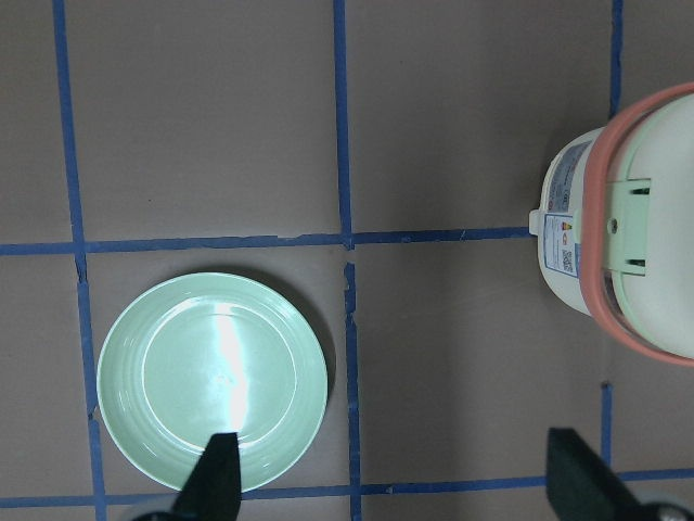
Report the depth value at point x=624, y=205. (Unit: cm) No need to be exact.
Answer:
30 cm.
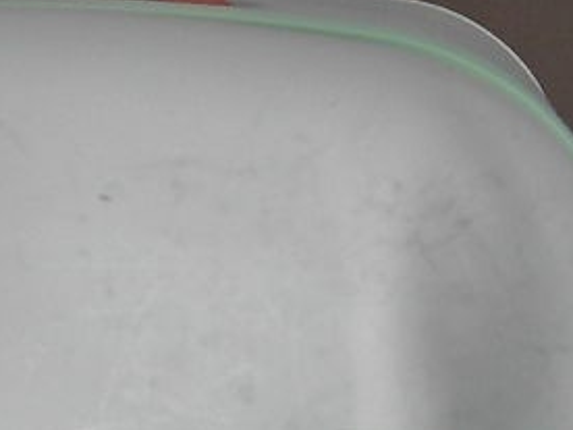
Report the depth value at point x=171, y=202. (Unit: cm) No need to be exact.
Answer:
17 cm.
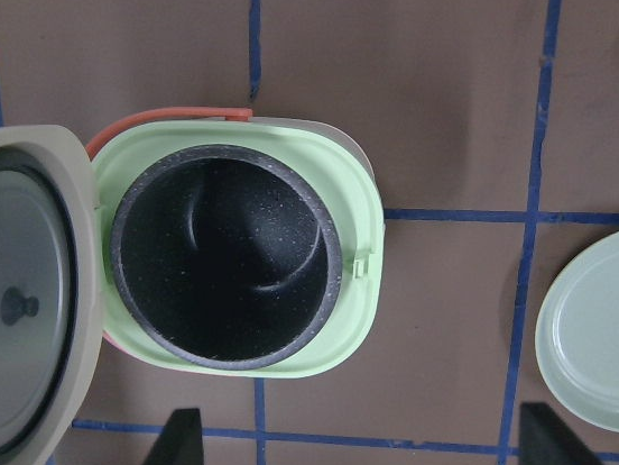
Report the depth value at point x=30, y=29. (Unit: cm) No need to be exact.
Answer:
46 cm.
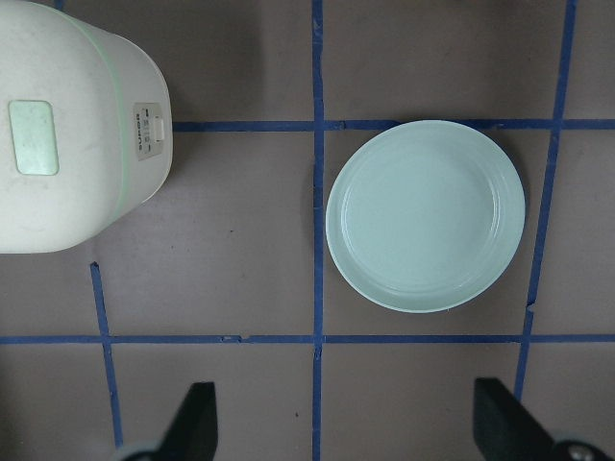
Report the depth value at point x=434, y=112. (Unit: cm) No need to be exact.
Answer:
44 cm.
